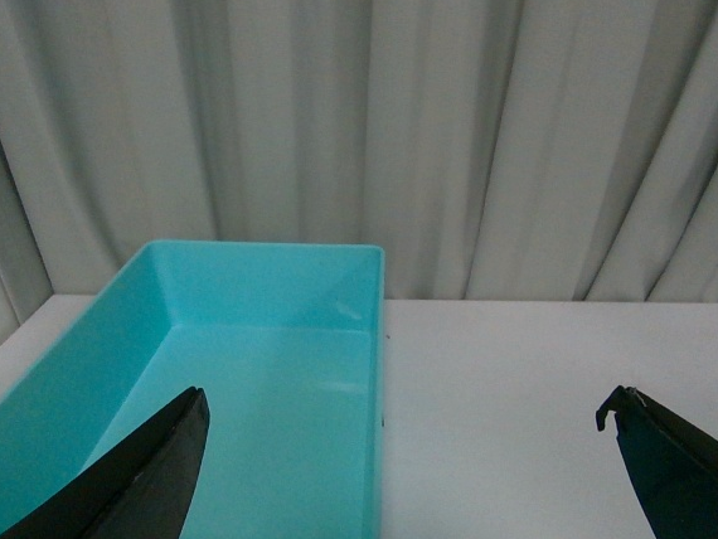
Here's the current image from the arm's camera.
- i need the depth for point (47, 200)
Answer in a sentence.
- From the lens, point (47, 200) is about 53.3 centimetres away.
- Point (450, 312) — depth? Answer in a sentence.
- From where the picture was taken, point (450, 312) is about 58.3 centimetres away.
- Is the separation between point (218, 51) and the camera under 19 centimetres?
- no
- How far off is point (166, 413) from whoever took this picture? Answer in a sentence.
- Measured from the camera, point (166, 413) is 8.7 centimetres away.
